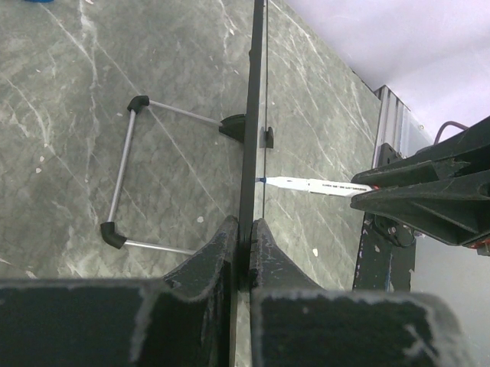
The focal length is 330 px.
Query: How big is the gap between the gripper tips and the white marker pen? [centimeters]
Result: 8.7 cm
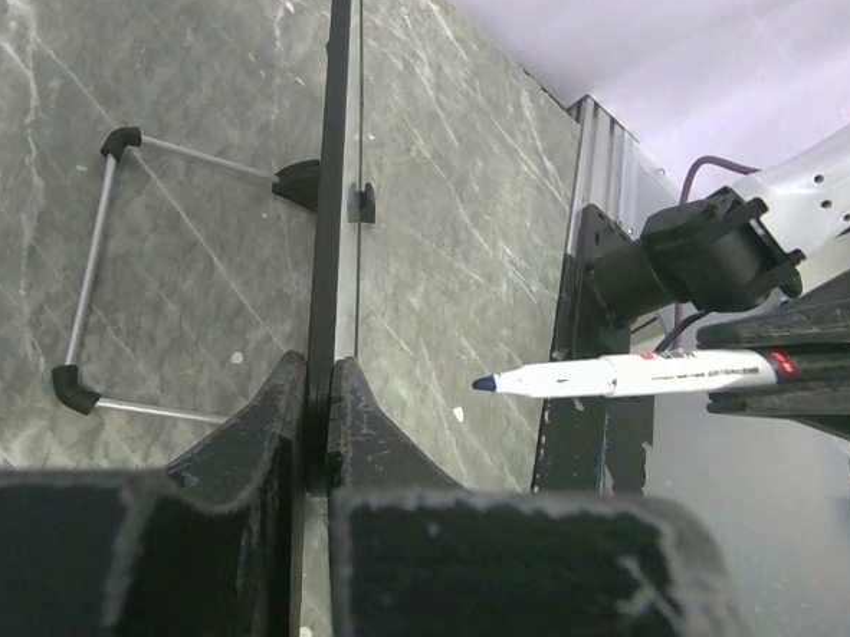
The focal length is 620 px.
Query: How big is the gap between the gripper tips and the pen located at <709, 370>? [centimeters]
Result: 9.3 cm
